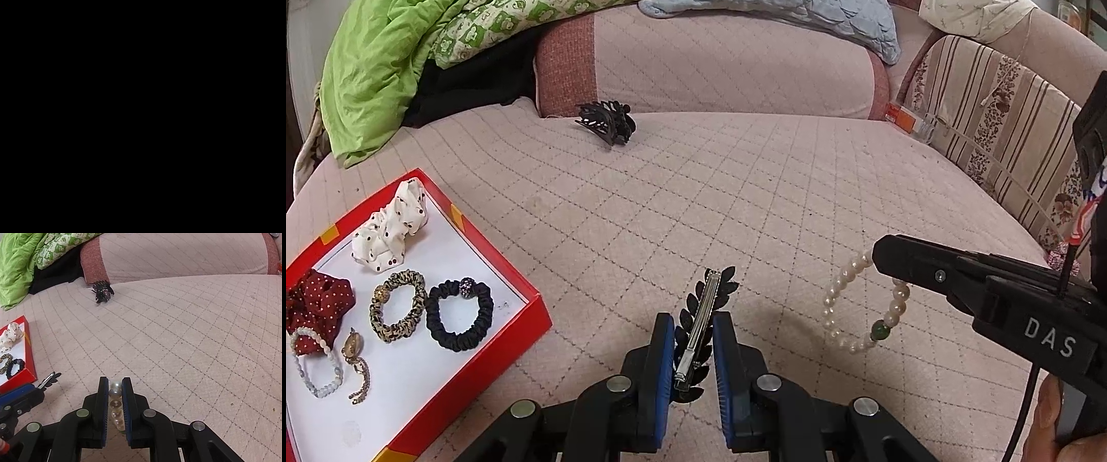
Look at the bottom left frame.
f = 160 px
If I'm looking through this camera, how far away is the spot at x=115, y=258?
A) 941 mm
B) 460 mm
B) 460 mm
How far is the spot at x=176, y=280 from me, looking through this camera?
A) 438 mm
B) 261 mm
A) 438 mm
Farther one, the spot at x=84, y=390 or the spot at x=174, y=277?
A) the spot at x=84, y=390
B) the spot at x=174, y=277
B) the spot at x=174, y=277
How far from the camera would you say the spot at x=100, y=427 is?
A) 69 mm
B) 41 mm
A) 69 mm
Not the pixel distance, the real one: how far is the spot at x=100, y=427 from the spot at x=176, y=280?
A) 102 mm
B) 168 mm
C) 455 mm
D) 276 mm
C) 455 mm
